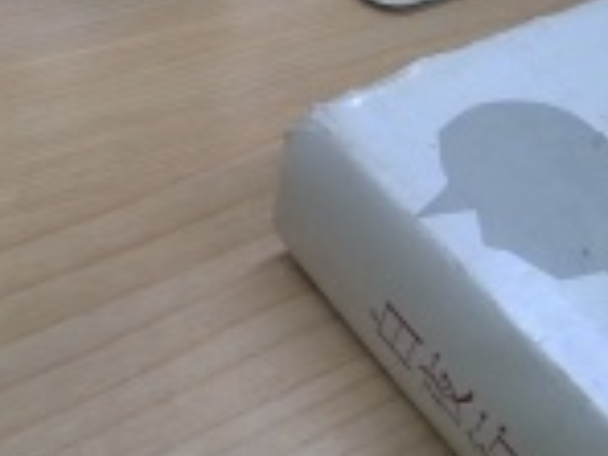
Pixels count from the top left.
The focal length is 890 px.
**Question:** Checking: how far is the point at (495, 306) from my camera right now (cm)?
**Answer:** The point at (495, 306) sits 14.3 cm from the camera.

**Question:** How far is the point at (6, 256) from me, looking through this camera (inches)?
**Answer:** The depth of the point at (6, 256) is 7.1 in.

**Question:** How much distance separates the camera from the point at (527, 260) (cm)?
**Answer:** The point at (527, 260) sits 14.9 cm from the camera.

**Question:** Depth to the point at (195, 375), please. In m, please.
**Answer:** The point at (195, 375) has a depth from the camera of 0.170 m.

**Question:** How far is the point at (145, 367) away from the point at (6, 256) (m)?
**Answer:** The distance separating the point at (145, 367) and the point at (6, 256) is roughly 0.039 m.

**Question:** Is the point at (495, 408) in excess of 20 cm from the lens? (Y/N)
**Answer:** N

